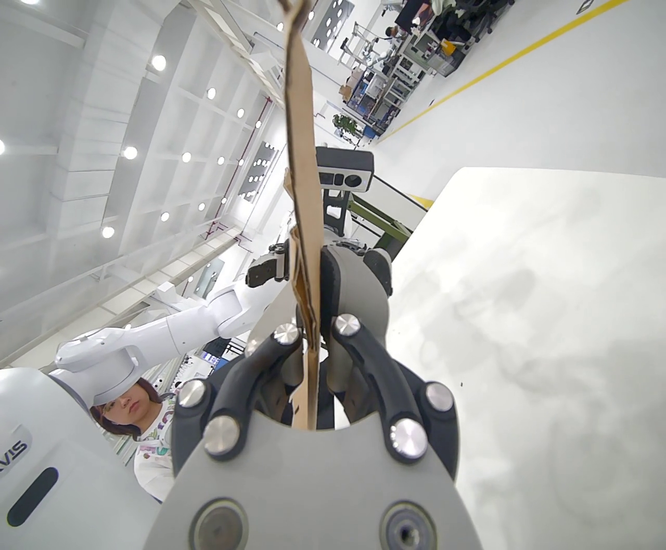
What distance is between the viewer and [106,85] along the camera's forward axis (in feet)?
10.175

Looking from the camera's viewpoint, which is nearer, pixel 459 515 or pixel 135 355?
pixel 459 515

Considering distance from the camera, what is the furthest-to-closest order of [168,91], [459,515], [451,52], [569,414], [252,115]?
[252,115] > [168,91] > [451,52] > [569,414] > [459,515]

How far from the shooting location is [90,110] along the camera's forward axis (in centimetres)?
311.2

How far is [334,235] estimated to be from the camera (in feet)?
0.988

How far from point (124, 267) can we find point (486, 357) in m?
6.282

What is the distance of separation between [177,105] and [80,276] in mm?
3356

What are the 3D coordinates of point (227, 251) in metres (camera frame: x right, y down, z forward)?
(-2.516, -0.201, 6.209)

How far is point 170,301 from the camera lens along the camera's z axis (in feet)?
16.395

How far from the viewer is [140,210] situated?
461.8 centimetres

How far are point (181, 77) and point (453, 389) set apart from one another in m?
5.373

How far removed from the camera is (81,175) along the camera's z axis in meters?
3.487

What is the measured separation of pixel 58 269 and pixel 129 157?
2185mm

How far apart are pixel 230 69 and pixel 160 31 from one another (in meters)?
1.405

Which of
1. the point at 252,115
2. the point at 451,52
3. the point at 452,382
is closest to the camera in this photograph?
the point at 452,382

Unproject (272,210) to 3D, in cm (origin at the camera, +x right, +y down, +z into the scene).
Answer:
(-136.9, -121.9, 614.6)

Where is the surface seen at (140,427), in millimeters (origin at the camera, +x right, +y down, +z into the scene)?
(-641, 579, 786)

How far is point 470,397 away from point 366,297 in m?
0.269

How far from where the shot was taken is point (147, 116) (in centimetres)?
391.5

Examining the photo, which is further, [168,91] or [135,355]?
[168,91]

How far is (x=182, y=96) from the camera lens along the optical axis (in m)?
4.070

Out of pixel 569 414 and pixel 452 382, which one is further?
pixel 452 382

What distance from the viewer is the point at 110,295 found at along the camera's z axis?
4658mm
